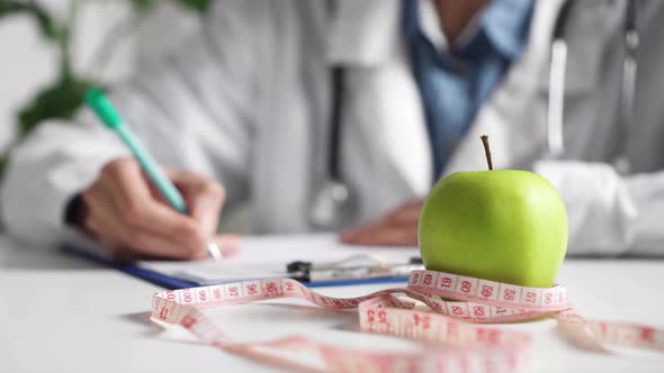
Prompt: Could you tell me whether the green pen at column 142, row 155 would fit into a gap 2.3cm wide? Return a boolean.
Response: true

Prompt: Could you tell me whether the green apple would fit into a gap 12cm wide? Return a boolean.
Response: true

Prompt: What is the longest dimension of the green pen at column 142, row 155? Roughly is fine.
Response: 16cm

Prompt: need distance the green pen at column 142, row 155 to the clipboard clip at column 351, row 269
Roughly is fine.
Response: 20cm

